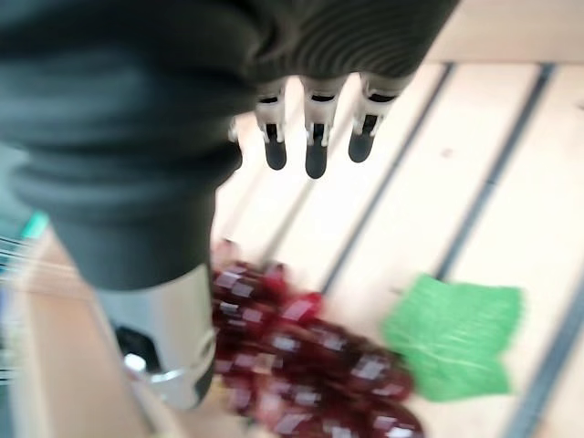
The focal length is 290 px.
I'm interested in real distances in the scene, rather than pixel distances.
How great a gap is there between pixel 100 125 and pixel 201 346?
0.064 metres

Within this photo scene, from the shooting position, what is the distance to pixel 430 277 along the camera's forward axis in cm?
21.3

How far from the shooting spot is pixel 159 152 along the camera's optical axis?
1.95 inches

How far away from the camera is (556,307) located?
17.2 cm

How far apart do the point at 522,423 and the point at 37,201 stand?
23.9cm

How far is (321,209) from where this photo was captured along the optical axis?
0.954 ft

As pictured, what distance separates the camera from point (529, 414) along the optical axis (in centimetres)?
16.0

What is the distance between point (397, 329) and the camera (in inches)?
8.38

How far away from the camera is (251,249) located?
1.044ft

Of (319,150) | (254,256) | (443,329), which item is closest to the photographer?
(319,150)

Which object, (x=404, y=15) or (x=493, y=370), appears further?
(x=493, y=370)

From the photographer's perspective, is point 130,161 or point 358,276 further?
point 358,276

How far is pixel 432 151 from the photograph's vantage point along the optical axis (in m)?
0.254

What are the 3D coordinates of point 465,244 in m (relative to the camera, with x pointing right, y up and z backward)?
(0.138, -0.008, -0.212)

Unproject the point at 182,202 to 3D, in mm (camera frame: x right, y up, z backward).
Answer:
(-19, 6, -57)

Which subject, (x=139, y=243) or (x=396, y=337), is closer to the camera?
(x=139, y=243)

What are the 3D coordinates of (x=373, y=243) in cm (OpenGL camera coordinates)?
(8.3, -0.9, -25.0)

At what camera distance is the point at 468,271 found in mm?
205

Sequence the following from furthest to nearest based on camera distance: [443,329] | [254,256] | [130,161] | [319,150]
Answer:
[254,256]
[443,329]
[319,150]
[130,161]

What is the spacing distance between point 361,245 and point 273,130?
14.4cm

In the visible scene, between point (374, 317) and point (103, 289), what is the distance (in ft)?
0.671

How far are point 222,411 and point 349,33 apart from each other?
0.868 ft
